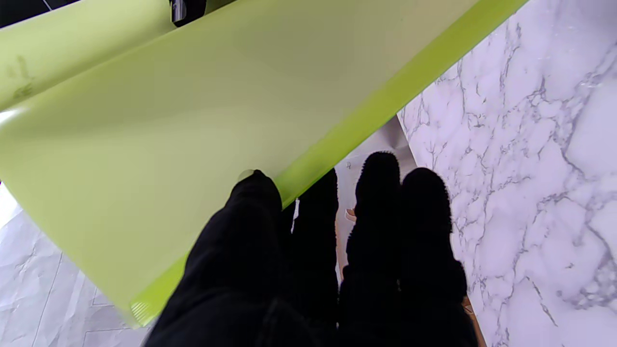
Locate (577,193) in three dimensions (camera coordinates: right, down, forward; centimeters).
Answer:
(23.6, 0.7, 22.2)

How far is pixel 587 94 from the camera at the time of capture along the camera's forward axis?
206 millimetres

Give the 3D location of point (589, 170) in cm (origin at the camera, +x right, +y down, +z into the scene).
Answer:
(23.4, -1.2, 21.1)

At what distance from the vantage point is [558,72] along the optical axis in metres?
0.229

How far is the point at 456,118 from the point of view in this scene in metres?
0.394

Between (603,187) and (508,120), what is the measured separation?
0.384 ft

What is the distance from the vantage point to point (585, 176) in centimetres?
21.4

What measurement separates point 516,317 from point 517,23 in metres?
0.326

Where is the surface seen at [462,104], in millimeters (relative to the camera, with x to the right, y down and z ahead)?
(228, -114, 375)

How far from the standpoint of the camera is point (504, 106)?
0.297 meters

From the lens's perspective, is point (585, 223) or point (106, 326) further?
point (106, 326)

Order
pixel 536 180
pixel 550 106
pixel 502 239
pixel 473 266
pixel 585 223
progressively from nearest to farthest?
pixel 585 223 < pixel 550 106 < pixel 536 180 < pixel 502 239 < pixel 473 266

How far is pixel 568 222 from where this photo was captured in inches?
9.14

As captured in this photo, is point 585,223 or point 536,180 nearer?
point 585,223

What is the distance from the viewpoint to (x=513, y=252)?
303mm

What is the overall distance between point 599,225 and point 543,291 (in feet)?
0.321

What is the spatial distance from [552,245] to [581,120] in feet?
0.386

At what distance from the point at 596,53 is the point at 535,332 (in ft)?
0.899

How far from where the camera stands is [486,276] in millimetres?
357

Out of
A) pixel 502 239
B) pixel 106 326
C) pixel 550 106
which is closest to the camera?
pixel 550 106

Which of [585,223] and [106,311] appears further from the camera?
[106,311]

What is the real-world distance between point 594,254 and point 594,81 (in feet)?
0.455

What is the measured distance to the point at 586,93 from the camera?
20.7 centimetres
